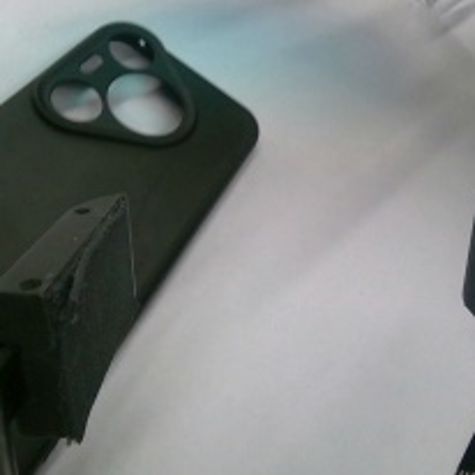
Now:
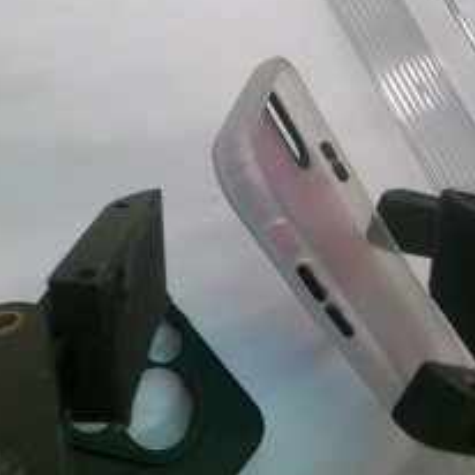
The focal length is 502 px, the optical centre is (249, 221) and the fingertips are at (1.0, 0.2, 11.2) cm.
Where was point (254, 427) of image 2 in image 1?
[248, 124]
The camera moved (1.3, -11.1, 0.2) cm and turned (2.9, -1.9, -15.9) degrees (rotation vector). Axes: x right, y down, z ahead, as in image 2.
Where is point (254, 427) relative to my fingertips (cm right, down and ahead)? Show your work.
In image 1: (248, 124)
Lens distortion: small
Without the rotation = (248, 124) rotated by (-2.9, 1.9, 15.9) degrees = (287, 155)
Parallax in y = 155 - 427 = -272 px
Pixels from centre = 155 - 221 = -66 px
Depth = (focal length * move down - pixels from centre * move ahead) / parallax = (502 * (-11.1) - (-66) * 0.2) / (-272) = (-5572.2 - (-13.2)) / (-272) = -5559 / (-272) = 20.4 cm
Right of the camera = (x - centre x) * depth / focal length = (254 - 249) * 20.4 / 502 = 0.2 cm
Down from the camera = (y - centre y) * depth / focal length = (427 - 221) * 20.4 / 502 = 8.4 cm
Offset = (right, down, depth) - fingertips = (0.2, 8.4, 20.4) - (1.0, 0.2, 11.2) = (-0.8, 8.2, 9.2) cm
Between the fingers? no
